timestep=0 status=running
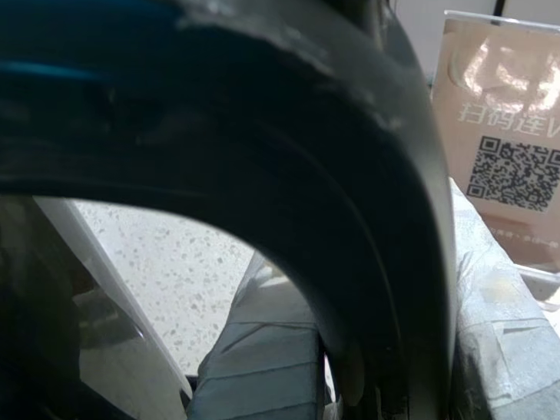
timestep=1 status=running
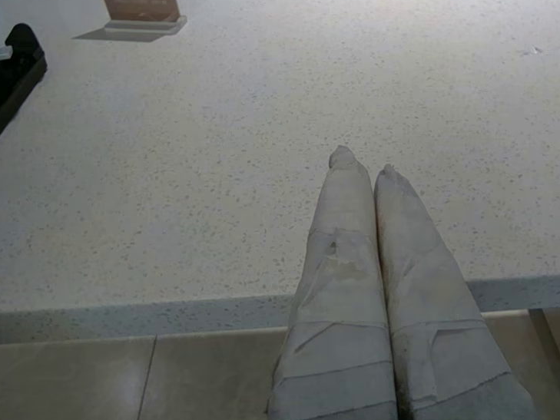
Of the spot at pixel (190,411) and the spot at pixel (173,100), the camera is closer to the spot at pixel (173,100).
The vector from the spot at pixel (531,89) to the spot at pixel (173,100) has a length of 34 cm.
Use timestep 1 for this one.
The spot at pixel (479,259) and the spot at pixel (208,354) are 104 cm apart.
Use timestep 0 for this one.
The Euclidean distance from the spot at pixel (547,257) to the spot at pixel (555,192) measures 4 cm.
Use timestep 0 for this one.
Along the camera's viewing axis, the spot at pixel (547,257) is 26 cm out.
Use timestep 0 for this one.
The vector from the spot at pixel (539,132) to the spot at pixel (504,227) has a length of 6 cm.
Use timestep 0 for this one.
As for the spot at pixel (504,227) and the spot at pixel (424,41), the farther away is the spot at pixel (424,41).
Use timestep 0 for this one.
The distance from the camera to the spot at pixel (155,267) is 32 cm.
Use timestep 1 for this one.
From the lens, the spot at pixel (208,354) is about 125 cm away.
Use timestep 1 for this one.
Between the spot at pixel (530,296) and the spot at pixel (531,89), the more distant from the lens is the spot at pixel (531,89).
